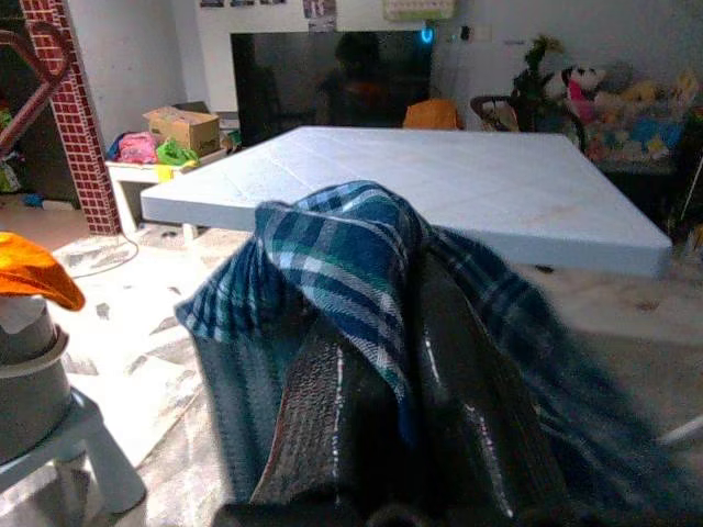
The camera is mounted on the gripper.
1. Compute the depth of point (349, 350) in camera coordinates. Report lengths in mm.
roughly 64mm
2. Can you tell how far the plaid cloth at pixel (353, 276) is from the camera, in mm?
roughly 71mm
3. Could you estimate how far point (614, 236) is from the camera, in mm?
roughly 570mm
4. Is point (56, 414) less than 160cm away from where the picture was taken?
yes
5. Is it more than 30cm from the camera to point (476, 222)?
yes
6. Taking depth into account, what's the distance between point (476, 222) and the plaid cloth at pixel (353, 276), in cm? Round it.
roughly 57cm
